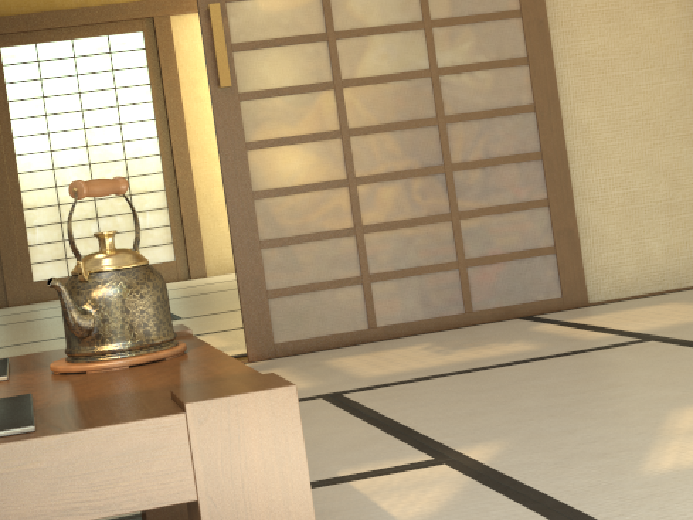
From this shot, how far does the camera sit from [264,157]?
4.53 meters

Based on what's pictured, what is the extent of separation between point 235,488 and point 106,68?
9254mm

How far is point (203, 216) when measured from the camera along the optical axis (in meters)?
10.5

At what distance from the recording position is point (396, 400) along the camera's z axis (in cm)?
332

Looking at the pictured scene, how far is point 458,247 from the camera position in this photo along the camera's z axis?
4.72 meters

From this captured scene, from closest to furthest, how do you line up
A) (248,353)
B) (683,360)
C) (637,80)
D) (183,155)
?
(683,360) → (248,353) → (637,80) → (183,155)

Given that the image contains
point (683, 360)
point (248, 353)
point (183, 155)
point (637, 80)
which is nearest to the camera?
point (683, 360)

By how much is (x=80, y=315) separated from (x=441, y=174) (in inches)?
116

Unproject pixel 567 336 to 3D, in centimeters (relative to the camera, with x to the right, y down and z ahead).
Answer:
(70, 24, 408)

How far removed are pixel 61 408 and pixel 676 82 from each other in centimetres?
397

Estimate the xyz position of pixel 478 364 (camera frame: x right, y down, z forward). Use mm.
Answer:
(382, 304, 3736)

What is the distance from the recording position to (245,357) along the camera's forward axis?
4.72m

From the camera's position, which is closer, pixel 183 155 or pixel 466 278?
pixel 466 278

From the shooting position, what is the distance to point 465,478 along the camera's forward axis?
2382 mm

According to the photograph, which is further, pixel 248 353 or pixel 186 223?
pixel 186 223

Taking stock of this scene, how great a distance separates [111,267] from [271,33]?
8.97 ft

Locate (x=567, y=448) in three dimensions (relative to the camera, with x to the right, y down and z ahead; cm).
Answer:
(43, 37, 252)

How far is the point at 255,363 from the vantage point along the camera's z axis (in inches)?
175

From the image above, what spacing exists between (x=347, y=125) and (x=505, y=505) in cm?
262

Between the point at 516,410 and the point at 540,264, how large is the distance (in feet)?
6.24

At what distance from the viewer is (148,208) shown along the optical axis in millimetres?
10415

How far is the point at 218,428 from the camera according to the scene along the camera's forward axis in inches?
55.8
